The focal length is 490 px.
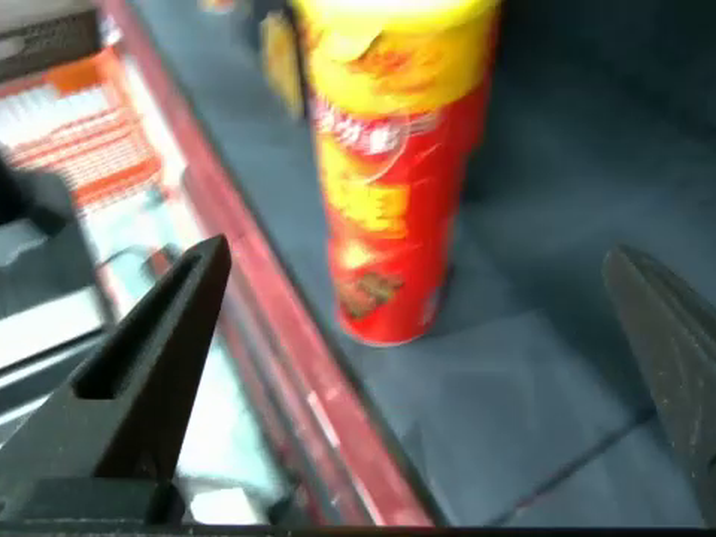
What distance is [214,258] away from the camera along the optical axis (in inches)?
4.46

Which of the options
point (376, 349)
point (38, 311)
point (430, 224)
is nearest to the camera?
point (430, 224)

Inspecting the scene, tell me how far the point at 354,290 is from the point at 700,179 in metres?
0.290

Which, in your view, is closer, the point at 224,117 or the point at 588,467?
the point at 588,467

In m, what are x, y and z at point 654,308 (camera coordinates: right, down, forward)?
(0.060, 0.008, 0.095)

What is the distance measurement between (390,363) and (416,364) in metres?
0.017

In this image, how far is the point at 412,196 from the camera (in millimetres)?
207

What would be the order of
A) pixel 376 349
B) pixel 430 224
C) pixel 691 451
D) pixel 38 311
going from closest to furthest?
pixel 691 451 < pixel 430 224 < pixel 376 349 < pixel 38 311

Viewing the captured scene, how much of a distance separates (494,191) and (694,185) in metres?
0.151

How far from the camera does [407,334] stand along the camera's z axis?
0.307 m

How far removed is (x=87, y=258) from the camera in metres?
0.494

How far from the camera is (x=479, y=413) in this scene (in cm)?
28.9

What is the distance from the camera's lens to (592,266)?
33.8cm

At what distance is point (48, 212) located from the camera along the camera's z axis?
0.516 m

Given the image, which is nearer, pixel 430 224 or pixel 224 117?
pixel 430 224

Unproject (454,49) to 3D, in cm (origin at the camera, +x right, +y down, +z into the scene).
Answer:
(3.1, -7.1, 15.7)

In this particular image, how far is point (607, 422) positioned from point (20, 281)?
1.667 feet

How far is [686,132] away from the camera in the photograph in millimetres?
359

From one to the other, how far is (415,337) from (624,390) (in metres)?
0.131

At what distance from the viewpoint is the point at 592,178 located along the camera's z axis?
1.260 feet

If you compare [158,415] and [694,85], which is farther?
[694,85]

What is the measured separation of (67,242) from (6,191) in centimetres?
7.0

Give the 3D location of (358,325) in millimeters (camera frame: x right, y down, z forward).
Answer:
(1, 36, 304)
